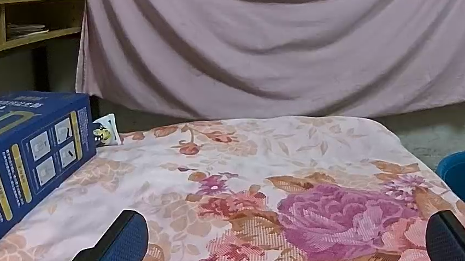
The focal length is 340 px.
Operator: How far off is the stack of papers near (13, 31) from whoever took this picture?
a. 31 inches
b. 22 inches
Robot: a
